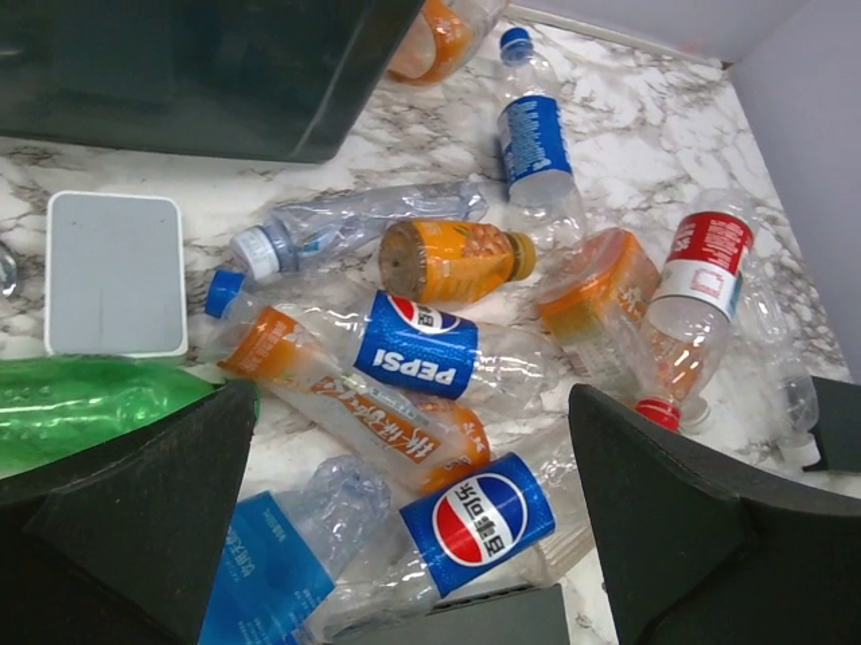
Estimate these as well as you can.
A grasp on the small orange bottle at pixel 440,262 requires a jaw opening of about 58 millimeters.
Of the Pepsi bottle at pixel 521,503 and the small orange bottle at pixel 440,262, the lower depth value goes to the Pepsi bottle.
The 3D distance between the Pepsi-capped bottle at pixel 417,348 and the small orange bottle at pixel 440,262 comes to 62 millimeters.
